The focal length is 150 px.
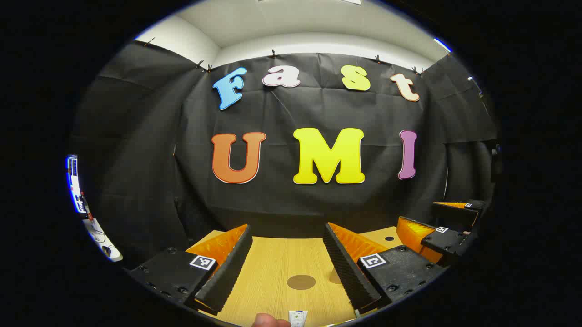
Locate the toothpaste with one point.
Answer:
(297, 318)

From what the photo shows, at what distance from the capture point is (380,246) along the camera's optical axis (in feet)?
0.266

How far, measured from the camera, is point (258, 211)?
60.8 cm

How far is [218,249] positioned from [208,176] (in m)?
0.650

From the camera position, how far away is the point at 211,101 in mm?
671

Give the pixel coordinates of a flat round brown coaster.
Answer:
[301, 281]

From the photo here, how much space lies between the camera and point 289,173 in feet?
2.059

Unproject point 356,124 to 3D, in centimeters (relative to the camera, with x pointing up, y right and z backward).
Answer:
(24.6, 32.4, -62.9)

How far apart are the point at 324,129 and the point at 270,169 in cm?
31.9

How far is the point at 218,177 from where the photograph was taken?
0.635 metres

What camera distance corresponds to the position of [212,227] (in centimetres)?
62.0

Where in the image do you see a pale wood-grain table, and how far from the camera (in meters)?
[273,273], 0.361 meters

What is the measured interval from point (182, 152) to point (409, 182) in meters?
1.222

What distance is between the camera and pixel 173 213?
559 mm

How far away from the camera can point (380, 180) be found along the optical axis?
2.016ft

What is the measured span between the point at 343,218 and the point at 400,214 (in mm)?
369

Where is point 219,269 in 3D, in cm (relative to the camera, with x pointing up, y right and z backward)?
(-7.0, -4.3, -6.0)
